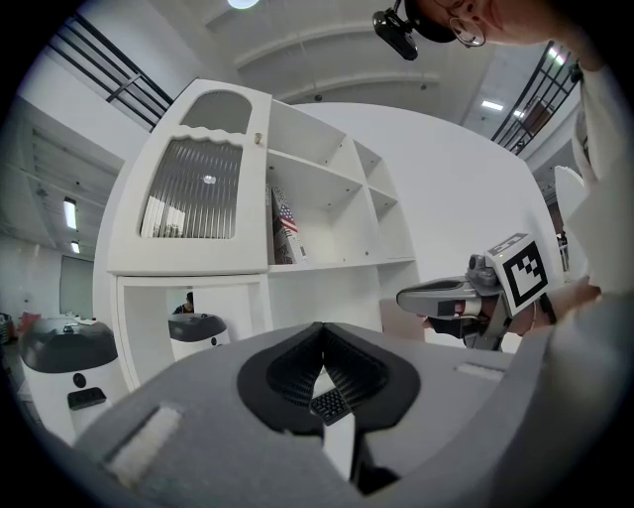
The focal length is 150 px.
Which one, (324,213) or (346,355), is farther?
(324,213)

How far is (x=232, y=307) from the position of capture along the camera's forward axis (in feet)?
3.52

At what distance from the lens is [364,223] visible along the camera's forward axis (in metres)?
0.56

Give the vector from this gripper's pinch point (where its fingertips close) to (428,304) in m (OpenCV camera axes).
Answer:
(0.128, 0.010, 0.045)

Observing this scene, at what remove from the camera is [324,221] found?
708 millimetres

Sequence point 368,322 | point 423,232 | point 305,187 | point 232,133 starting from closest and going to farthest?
point 232,133
point 305,187
point 423,232
point 368,322

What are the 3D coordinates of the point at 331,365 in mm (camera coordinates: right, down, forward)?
(10, 84, 95)

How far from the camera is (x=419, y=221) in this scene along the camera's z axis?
67.0cm

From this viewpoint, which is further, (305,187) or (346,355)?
(305,187)

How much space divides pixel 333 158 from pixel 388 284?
746mm

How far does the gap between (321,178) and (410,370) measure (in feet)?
1.79

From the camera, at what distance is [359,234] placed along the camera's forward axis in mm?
586

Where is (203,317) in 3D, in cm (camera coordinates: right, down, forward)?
(-73.3, 42.0, 77.7)

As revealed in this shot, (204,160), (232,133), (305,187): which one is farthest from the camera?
(305,187)

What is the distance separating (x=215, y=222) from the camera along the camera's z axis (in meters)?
0.24

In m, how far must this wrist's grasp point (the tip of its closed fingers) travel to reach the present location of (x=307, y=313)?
0.83

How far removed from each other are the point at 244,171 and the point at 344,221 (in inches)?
18.09

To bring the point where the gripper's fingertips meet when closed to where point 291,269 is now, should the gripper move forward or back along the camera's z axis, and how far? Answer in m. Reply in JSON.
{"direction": "forward", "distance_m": 0.208}

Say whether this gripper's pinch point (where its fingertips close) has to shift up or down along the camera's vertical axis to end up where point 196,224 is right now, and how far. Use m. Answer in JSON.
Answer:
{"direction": "up", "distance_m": 0.103}

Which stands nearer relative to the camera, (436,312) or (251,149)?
(436,312)

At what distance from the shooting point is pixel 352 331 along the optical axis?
9.3cm

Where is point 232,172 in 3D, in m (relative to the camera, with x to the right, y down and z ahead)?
(-0.186, -0.175, 0.277)

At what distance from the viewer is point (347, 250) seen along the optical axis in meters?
0.64

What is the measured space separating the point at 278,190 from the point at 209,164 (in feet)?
0.68

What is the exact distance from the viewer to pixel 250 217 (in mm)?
276

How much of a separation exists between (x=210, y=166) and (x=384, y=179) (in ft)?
2.75

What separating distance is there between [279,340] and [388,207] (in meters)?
0.85
